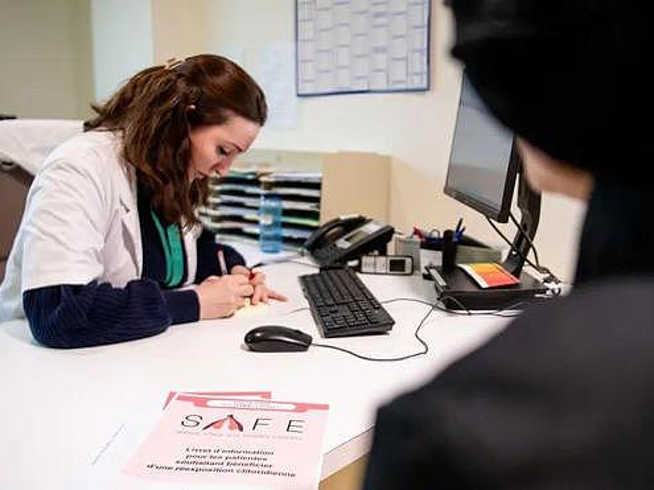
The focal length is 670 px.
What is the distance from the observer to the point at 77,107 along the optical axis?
340cm

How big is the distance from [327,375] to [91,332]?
0.42 m

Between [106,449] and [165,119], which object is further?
[165,119]

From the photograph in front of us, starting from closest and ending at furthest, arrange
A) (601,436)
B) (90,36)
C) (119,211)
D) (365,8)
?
(601,436)
(119,211)
(365,8)
(90,36)

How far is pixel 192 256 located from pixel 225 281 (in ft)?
0.81

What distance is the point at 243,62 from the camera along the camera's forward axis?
2.73m

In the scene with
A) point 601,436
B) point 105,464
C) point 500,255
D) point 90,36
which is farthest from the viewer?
point 90,36

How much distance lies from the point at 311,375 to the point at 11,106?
281 cm

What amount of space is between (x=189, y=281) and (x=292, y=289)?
0.26 m

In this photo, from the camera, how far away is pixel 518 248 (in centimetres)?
151

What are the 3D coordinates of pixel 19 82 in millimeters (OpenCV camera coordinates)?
(-1476, -780, 3274)

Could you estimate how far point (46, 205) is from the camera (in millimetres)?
1228

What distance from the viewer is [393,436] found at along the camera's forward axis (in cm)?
28

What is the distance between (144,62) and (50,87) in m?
0.77

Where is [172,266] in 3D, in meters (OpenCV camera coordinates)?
(-0.35, 0.05, 1.54)

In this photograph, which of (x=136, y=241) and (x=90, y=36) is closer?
(x=136, y=241)

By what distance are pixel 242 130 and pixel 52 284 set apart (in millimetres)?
508

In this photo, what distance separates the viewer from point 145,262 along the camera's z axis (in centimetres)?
150

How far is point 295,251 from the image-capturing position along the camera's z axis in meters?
2.23

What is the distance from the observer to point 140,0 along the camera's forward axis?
110 inches

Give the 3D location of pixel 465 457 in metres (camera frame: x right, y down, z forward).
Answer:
(0.05, 0.08, 0.25)

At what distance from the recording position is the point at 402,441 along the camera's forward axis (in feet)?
0.89

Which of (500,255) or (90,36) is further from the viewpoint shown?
(90,36)
